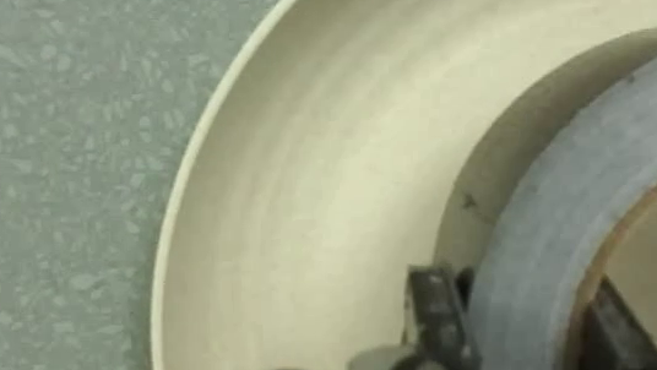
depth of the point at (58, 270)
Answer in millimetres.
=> 254 millimetres
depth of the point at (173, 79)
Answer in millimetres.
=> 241 millimetres
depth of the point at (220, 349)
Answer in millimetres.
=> 239 millimetres
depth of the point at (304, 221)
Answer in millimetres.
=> 242 millimetres
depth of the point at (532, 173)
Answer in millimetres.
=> 152 millimetres
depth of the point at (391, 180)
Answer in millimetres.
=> 241 millimetres
